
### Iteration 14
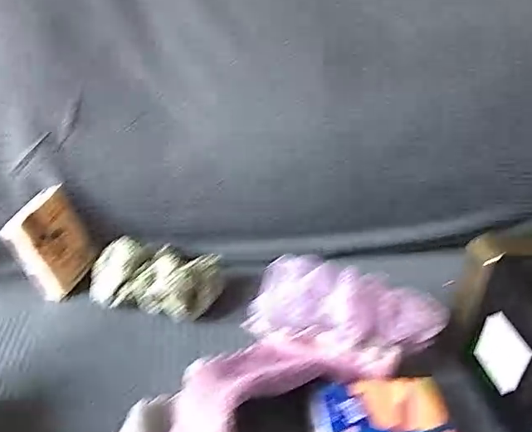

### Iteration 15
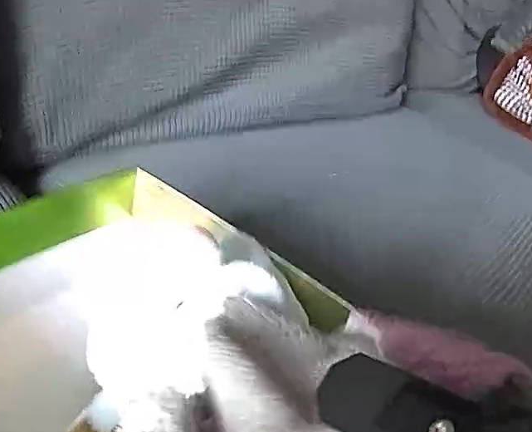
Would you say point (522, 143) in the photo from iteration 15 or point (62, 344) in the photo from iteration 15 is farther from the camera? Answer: Point (522, 143) in the photo from iteration 15
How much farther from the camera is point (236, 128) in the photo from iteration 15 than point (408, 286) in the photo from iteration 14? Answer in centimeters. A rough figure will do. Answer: 14cm
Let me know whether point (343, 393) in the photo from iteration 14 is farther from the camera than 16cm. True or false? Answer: True
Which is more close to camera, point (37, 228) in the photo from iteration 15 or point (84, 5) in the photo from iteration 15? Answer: Point (37, 228) in the photo from iteration 15
